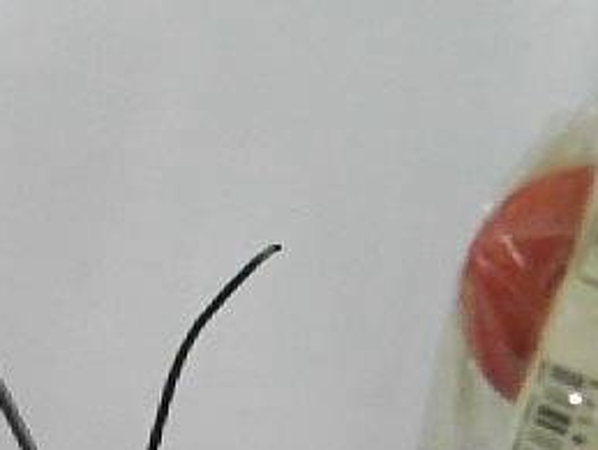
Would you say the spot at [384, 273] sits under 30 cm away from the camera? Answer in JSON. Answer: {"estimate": true}
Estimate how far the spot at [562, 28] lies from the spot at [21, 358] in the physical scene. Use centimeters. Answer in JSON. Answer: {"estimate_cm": 13.4}
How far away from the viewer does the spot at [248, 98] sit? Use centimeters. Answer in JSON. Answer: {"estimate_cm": 24.5}
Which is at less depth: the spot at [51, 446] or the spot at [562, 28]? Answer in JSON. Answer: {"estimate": "spot at [51, 446]"}
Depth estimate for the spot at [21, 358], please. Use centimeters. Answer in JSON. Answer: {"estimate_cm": 22.4}
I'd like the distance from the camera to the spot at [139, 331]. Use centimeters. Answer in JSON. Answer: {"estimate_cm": 22.6}
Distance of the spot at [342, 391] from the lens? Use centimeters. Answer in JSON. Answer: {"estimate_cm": 22.2}
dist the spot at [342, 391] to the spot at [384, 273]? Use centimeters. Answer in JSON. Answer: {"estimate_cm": 2.6}
